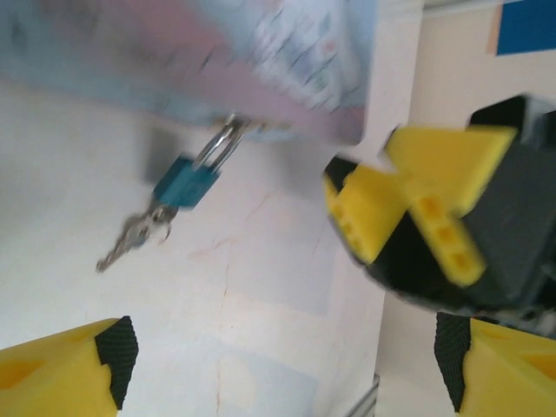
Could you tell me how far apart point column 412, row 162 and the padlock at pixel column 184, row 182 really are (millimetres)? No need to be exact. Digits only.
100

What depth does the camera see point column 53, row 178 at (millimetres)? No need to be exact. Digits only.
132

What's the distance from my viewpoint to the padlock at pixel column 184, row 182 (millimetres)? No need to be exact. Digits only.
160

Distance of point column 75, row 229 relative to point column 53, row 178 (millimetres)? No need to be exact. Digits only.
23

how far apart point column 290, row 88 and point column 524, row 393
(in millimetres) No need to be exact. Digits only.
117

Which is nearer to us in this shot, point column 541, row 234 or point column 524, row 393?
point column 524, row 393

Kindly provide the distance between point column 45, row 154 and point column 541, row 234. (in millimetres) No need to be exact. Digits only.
185

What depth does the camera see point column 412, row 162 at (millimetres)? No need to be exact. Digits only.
126

